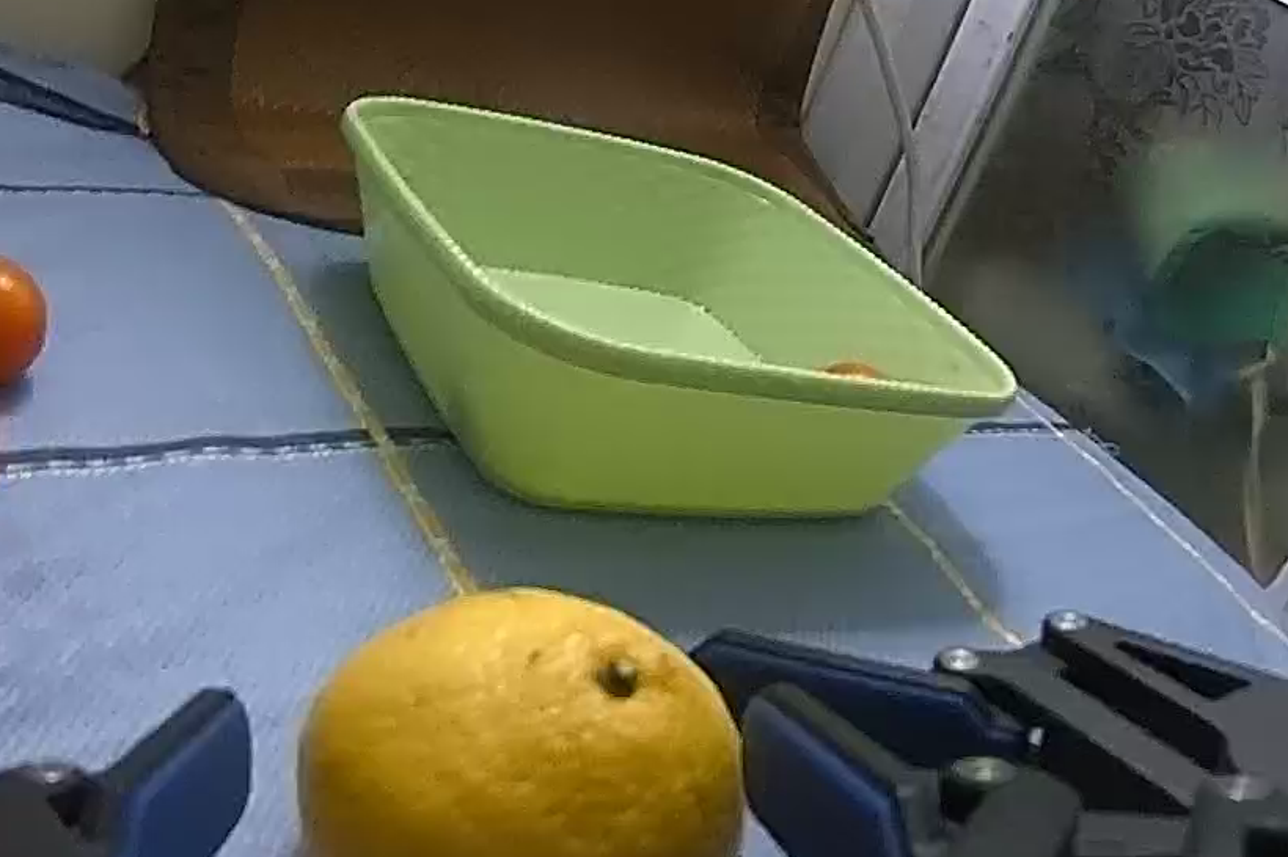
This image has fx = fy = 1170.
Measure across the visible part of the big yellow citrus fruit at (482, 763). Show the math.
True size ~ 5.7 cm
Edges: (303, 732), (740, 808)
Apparent size = sqrt((740 - 303)**2 + (808 - 732)**2) = 444 px
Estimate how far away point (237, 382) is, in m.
0.298
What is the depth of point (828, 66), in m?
0.691
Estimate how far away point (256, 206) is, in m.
0.412
